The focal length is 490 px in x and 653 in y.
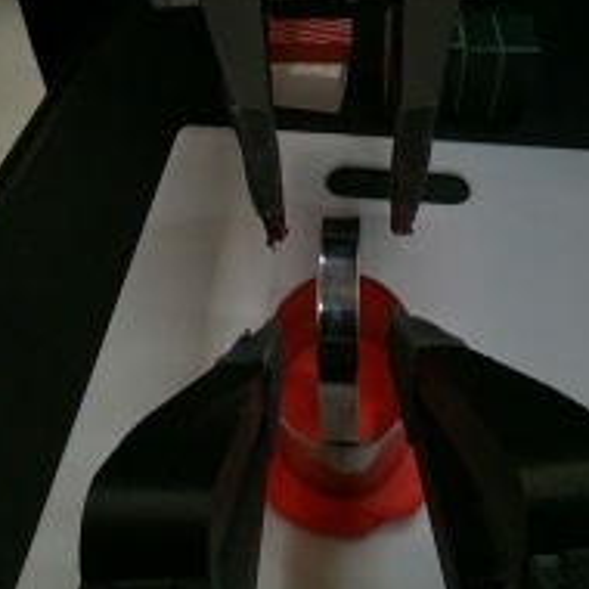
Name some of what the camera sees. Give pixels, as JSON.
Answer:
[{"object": "cutter", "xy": [336, 379]}]

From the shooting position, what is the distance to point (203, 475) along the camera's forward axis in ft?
0.247

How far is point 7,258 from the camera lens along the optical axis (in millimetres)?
273

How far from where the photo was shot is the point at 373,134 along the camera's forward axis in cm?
31.2

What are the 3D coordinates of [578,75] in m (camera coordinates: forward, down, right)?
(0.336, -0.118, 0.204)

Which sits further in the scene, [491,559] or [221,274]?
[221,274]

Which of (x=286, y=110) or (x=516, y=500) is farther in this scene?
(x=286, y=110)

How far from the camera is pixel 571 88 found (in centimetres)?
33.0

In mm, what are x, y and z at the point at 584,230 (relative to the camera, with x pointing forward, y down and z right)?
(261, -26, 160)

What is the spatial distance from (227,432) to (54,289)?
0.210m

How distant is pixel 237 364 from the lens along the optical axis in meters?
0.111

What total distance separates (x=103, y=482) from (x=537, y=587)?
64mm

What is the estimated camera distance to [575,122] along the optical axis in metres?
0.311

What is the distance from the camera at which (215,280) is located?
0.256 meters

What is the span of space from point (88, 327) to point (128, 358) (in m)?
0.029

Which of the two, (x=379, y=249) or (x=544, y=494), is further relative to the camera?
(x=379, y=249)

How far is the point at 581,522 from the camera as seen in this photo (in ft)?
0.228

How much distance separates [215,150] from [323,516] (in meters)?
0.190
